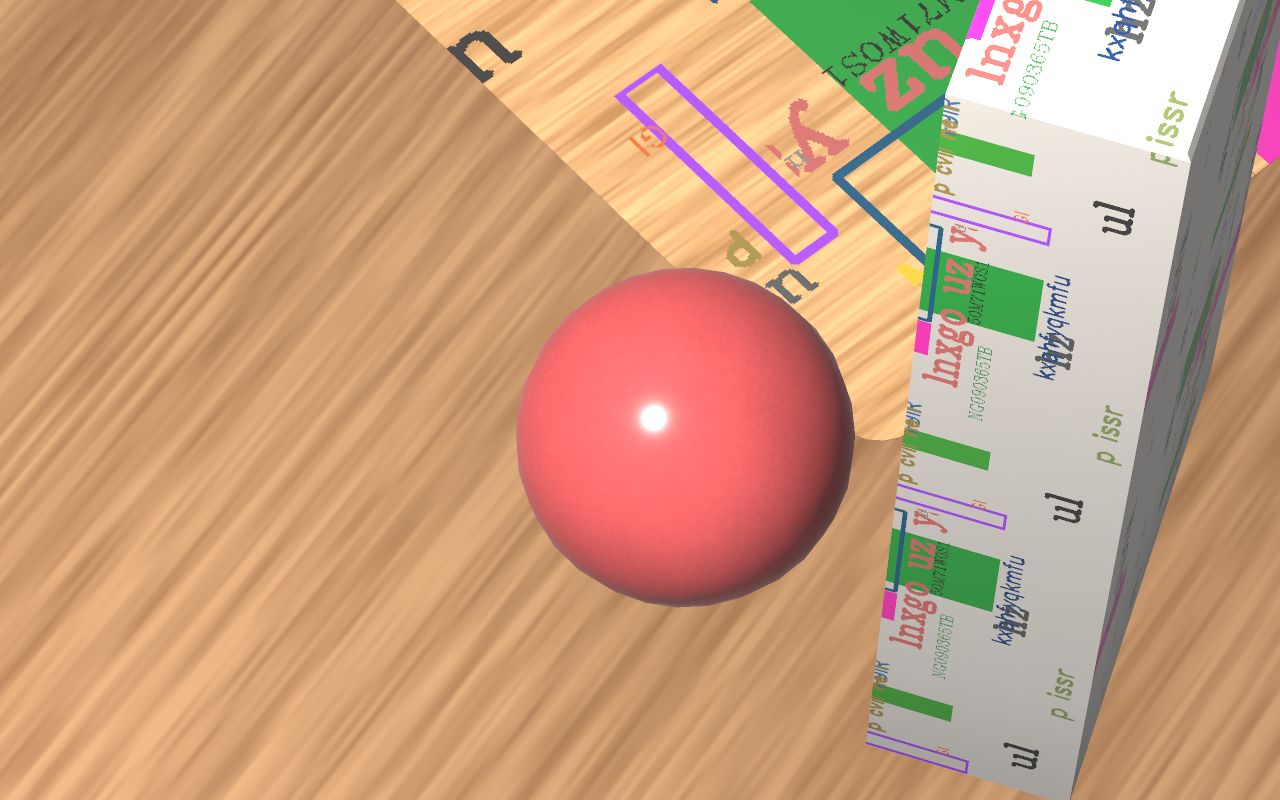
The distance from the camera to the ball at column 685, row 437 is 90.5cm.
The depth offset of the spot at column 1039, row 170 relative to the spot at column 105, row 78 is -22.1cm.
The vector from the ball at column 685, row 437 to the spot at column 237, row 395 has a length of 10.1cm.
